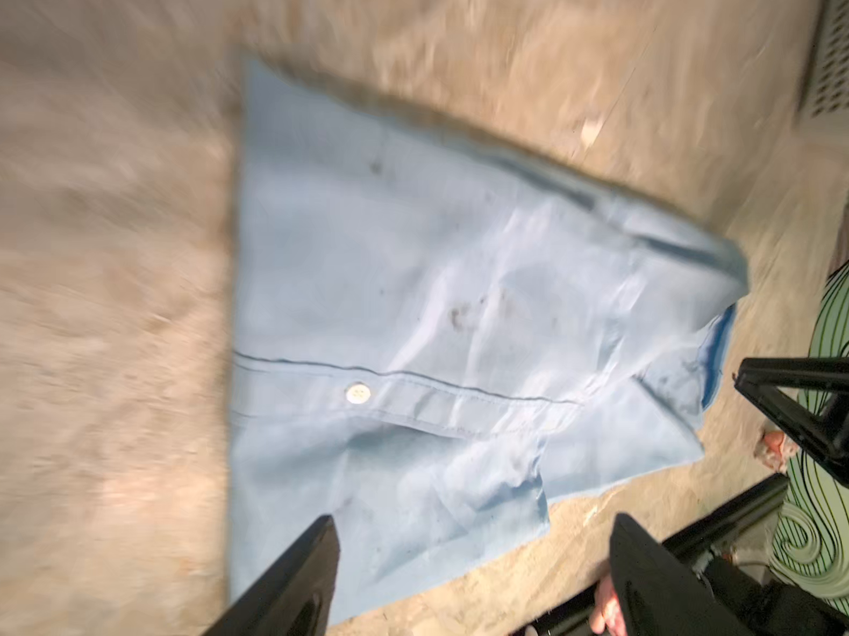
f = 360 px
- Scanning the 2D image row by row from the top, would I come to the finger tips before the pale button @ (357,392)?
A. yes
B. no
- B. no
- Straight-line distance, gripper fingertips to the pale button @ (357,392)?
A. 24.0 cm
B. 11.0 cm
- B. 11.0 cm
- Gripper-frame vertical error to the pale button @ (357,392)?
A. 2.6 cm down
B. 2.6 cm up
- A. 2.6 cm down
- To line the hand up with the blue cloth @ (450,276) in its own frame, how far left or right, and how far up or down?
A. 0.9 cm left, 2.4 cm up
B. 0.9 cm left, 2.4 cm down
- A. 0.9 cm left, 2.4 cm up
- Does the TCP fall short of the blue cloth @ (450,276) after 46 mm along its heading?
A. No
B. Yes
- B. Yes
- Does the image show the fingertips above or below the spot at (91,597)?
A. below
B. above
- B. above
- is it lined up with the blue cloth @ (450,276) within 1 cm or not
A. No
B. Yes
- A. No
